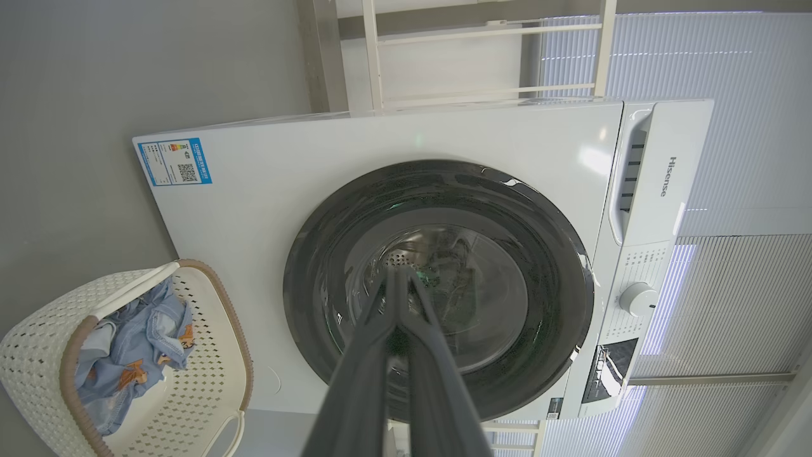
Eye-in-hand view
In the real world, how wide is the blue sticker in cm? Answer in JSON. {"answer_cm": 6.4}
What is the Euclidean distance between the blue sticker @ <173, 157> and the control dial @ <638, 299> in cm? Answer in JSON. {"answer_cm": 70.0}
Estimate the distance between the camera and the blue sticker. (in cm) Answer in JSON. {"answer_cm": 44.5}
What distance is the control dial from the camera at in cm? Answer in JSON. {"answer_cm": 45.2}
